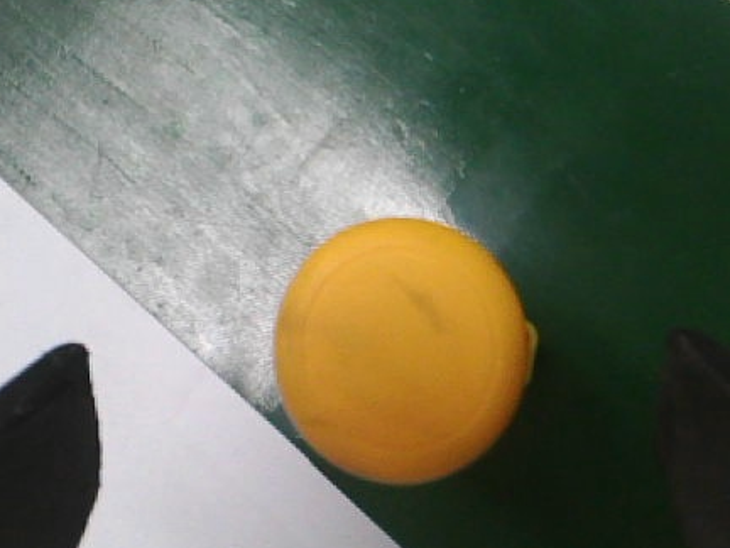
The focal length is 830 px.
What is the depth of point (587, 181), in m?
0.194
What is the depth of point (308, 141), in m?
0.202
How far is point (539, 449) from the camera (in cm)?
18.6
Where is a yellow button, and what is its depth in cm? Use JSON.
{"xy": [406, 339], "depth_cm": 11.6}
